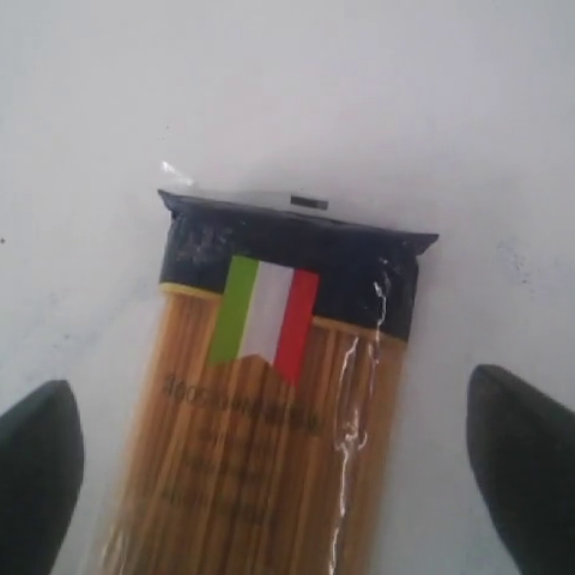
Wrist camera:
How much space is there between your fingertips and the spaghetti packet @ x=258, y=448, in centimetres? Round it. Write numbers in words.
Six centimetres
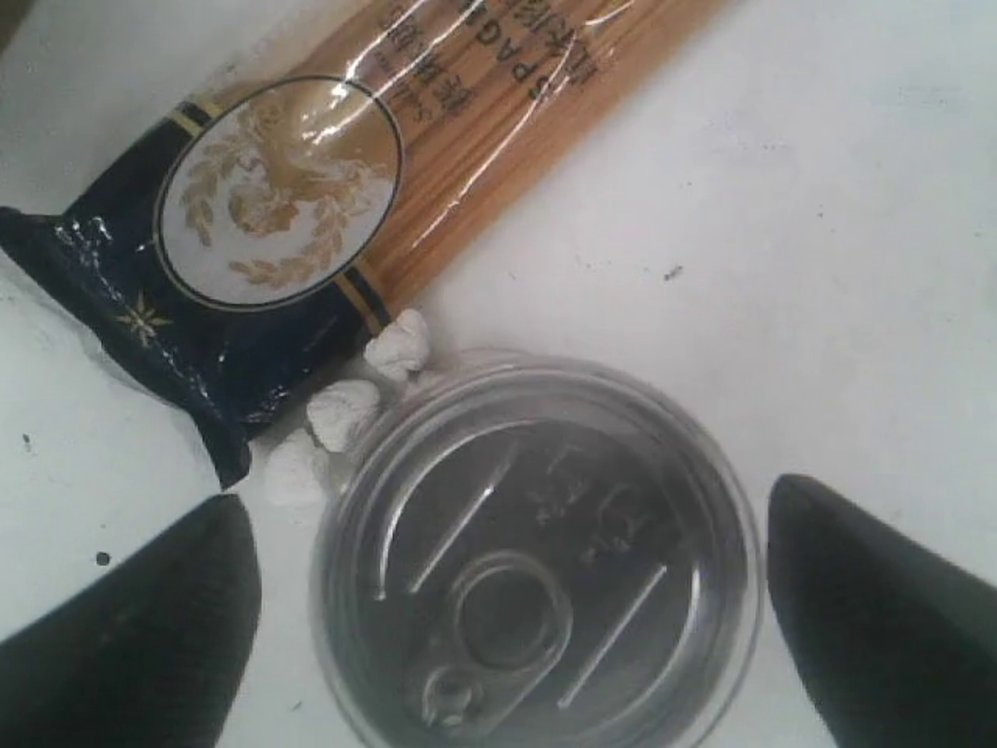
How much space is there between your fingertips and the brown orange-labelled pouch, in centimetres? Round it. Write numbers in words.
Fourteen centimetres
